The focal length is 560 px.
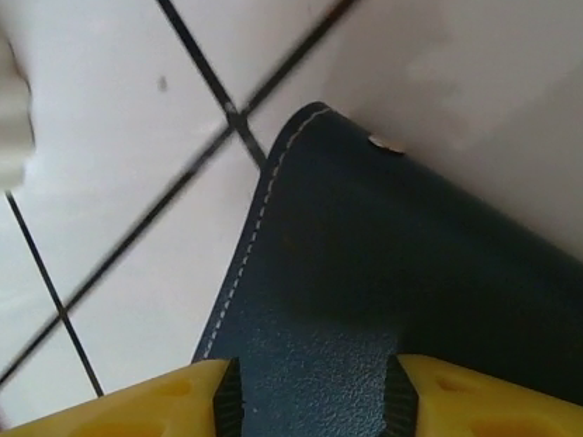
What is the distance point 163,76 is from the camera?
136 millimetres

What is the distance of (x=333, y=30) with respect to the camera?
10.5cm

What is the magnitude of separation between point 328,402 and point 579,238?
5.2 cm

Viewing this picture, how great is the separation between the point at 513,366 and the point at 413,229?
25 millimetres

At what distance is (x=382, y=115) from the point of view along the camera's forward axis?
4.03 inches

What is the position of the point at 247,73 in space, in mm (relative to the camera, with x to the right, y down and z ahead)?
(-9, -32, 120)

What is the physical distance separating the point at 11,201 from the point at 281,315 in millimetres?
128

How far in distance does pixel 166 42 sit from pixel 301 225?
2.53 inches

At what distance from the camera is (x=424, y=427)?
0.242 feet

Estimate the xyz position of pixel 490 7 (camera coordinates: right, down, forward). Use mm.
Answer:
(33, -34, 87)

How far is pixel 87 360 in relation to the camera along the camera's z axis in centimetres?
17.7

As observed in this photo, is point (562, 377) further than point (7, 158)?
No

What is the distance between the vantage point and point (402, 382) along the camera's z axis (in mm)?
84

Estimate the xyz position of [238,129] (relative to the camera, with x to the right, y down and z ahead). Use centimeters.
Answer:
(-1.2, -2.0, 12.4)

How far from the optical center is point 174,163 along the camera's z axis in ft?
0.453

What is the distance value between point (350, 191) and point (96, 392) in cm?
12.5

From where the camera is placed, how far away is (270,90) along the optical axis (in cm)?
11.7

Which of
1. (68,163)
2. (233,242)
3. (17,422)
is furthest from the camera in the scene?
(17,422)

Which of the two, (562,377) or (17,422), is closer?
(562,377)

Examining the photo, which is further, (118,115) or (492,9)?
(118,115)

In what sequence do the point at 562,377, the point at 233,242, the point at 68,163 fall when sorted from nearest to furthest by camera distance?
the point at 562,377
the point at 233,242
the point at 68,163

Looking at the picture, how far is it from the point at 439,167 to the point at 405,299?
2.5 cm

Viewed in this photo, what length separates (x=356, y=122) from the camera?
106mm
